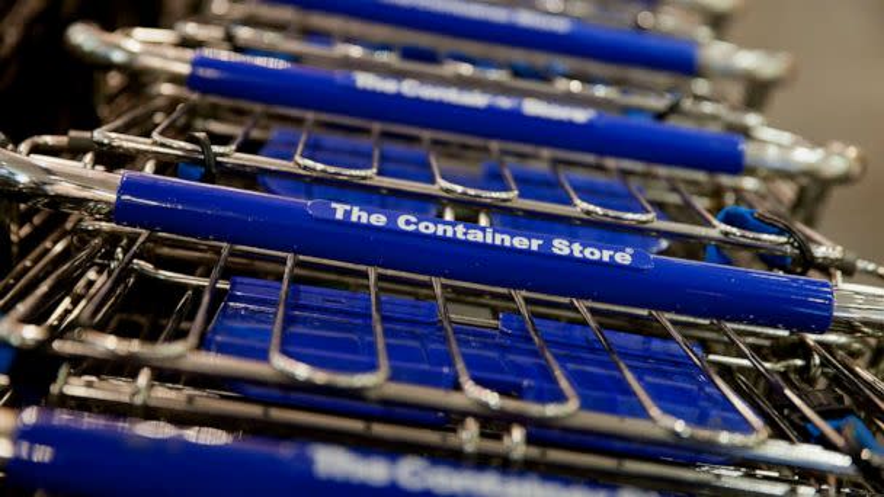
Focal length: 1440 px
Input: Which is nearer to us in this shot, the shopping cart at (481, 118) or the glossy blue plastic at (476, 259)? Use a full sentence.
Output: Comparing the shopping cart at (481, 118) and the glossy blue plastic at (476, 259), the smaller distance from the camera belongs to the glossy blue plastic.
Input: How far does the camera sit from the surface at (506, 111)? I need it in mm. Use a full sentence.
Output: In camera coordinates, the surface at (506, 111) has a depth of 939 mm.
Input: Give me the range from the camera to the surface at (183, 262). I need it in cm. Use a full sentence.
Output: The surface at (183, 262) has a depth from the camera of 84.6 cm.
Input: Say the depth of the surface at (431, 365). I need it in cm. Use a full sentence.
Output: The estimated depth of the surface at (431, 365) from the camera is 74.0 cm.
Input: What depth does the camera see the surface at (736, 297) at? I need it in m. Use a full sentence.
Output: The camera is separated from the surface at (736, 297) by 0.777 m.
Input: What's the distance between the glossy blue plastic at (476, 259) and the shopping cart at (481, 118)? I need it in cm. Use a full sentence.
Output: Between the glossy blue plastic at (476, 259) and the shopping cart at (481, 118), the distance is 19.2 cm.
